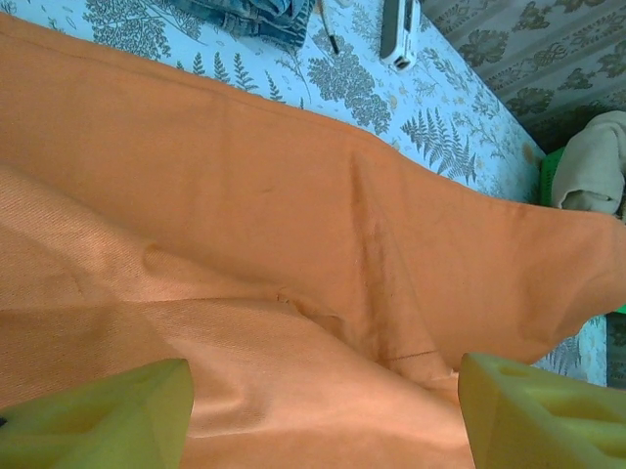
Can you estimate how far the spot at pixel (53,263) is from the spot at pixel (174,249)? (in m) About 0.084 m.
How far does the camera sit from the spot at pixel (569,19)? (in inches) About 19.9 in.
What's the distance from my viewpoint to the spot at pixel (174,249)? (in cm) About 28.1 cm.
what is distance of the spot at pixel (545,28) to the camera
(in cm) About 52.5 cm.
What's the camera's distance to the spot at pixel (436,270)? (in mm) About 456 mm.
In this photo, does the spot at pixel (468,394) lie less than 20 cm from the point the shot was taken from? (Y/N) Y.
